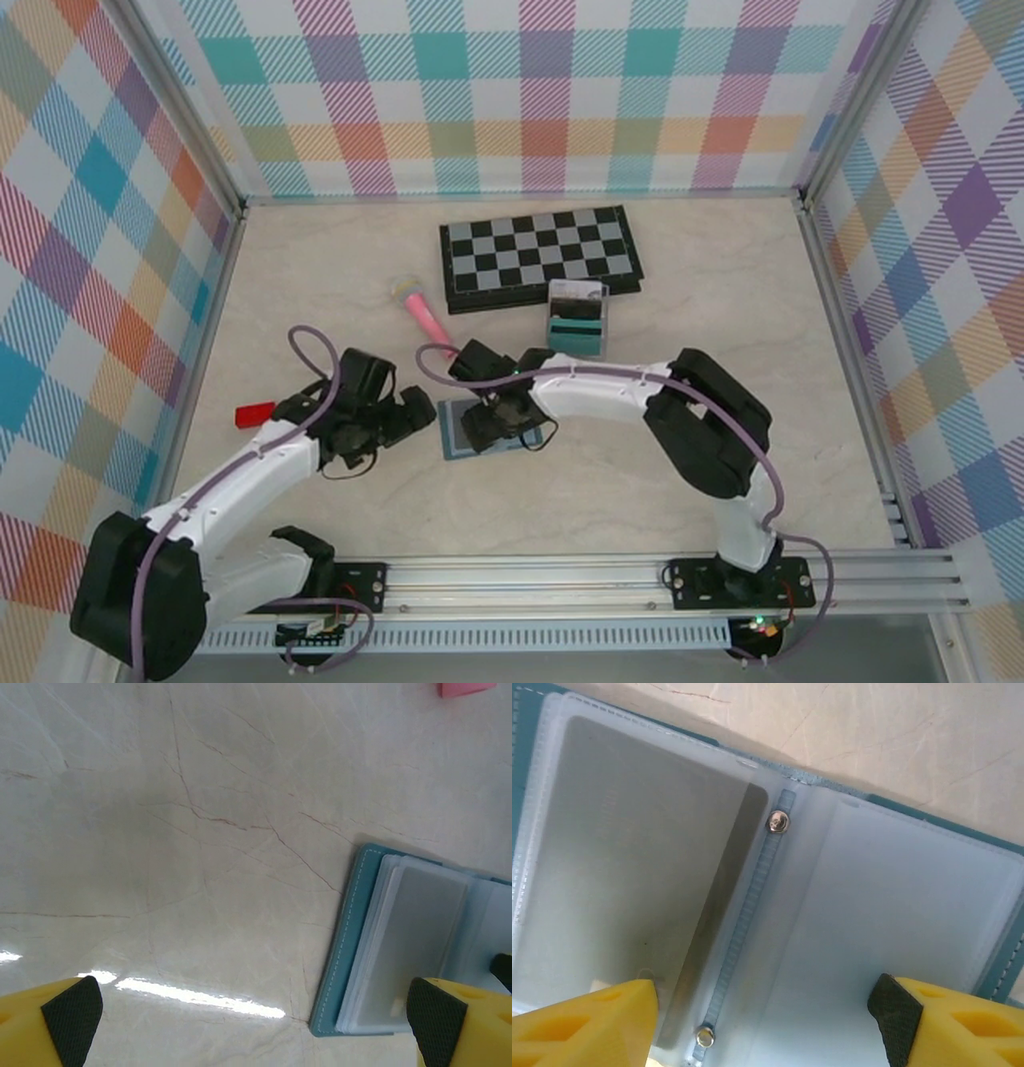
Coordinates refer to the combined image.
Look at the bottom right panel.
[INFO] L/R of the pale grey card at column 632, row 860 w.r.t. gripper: left
